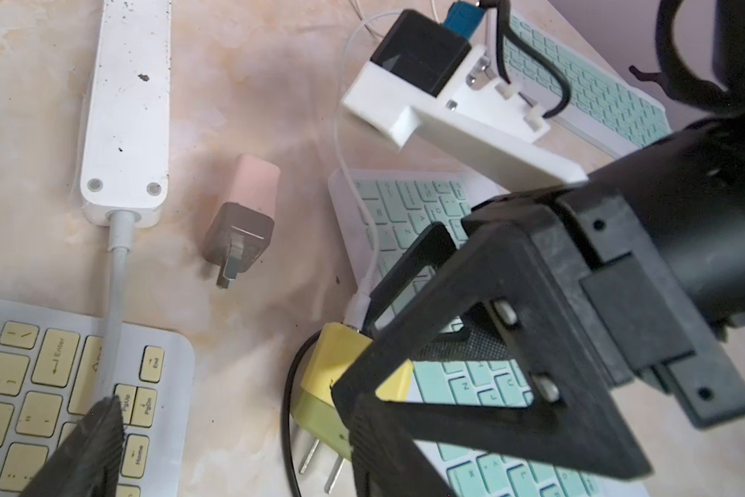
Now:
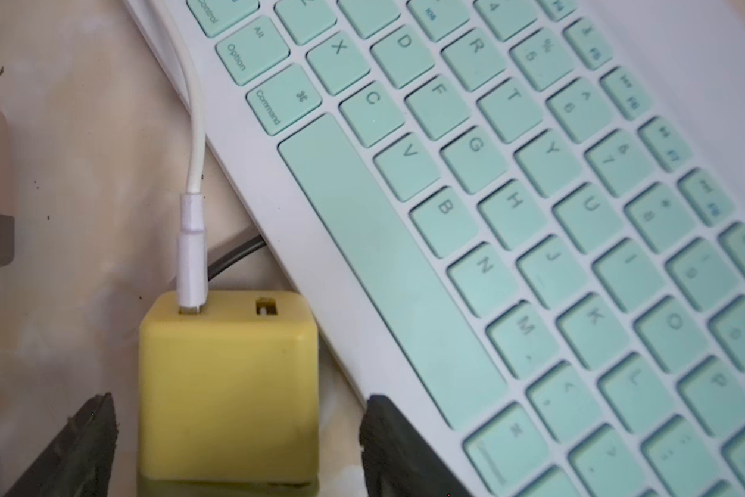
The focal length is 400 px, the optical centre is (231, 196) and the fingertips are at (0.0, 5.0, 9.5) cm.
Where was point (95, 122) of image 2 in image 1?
[295, 230]
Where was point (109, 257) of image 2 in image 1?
[282, 294]
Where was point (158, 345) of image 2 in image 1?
[335, 334]
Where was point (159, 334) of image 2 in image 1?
[339, 328]
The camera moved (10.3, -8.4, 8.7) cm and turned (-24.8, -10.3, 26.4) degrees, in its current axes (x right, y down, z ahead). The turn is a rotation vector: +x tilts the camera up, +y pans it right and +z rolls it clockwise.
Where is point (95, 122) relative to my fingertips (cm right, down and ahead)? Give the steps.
Same point in image 1: (295, 230)
Lens distortion: small
Corrected for the turn = (295, 230) rotated by (24.8, 10.3, -26.4) degrees = (345, -2)
Disparity in x = 345 - 95 = 250 px
Pixels from centre = 345 - 231 = 114 px
Depth = (focal length · move right - pixels from centre · move ahead) / disparity = (400 · 10.3 - 114 · 8.7) / 250 = (4120 - 991.8) / 250 = 3128.2 / 250 = 12.5 cm
Right of the camera = (x - centre x) · depth / focal length = (95 - 231) · 12.5 / 400 = -4.2 cm
Down from the camera = (y - centre y) · depth / focal length = (122 - 196) · 12.5 / 400 = -2.3 cm
Offset = (right, down, depth) - fingertips = (-4.2, -2.3, 12.5) - (0.0, 5.0, 9.5) = (-4.2, -7.3, 3.0) cm
Would the fingertips close on that exact spot? no
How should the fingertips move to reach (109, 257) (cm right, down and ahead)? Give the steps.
Same point in image 1: (282, 294)
Lens distortion: small
Corrected for the turn = (282, 294) rotated by (24.8, 10.3, -26.4) degrees = (356, 72)
Disparity in x = 356 - 109 = 247 px
Pixels from centre = 356 - 231 = 125 px
Depth = (focal length · move right - pixels from centre · move ahead) / disparity = (400 · 10.3 - 125 · 8.7) / 247 = (4120 - 1087.5) / 247 = 3032.5 / 247 = 12.3 cm
Right of the camera = (x - centre x) · depth / focal length = (109 - 231) · 12.3 / 400 = -3.8 cm
Down from the camera = (y - centre y) · depth / focal length = (257 - 196) · 12.3 / 400 = 1.9 cm
Offset = (right, down, depth) - fingertips = (-3.8, 1.9, 12.3) - (0.0, 5.0, 9.5) = (-3.8, -3.1, 2.8) cm
Would the fingertips close on that exact spot? no
